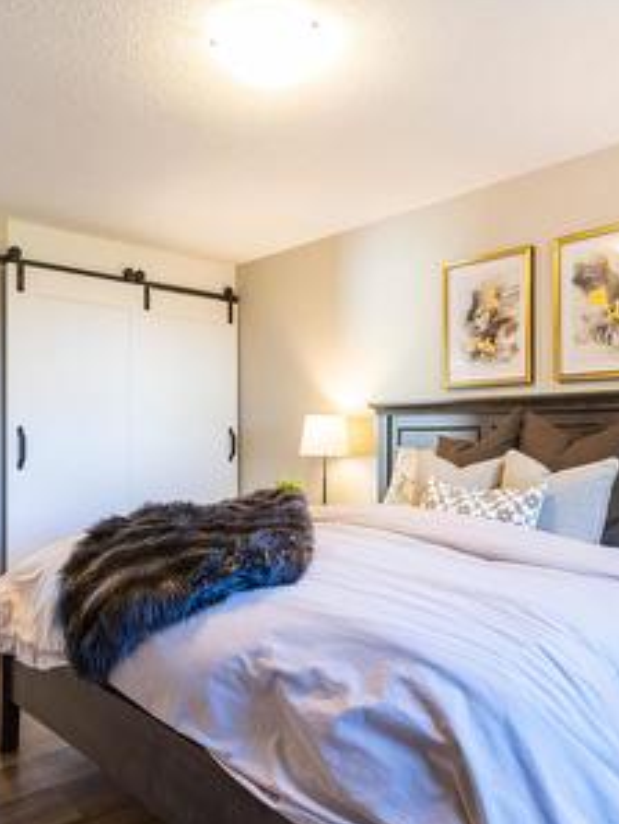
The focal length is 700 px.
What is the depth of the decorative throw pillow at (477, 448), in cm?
304.9
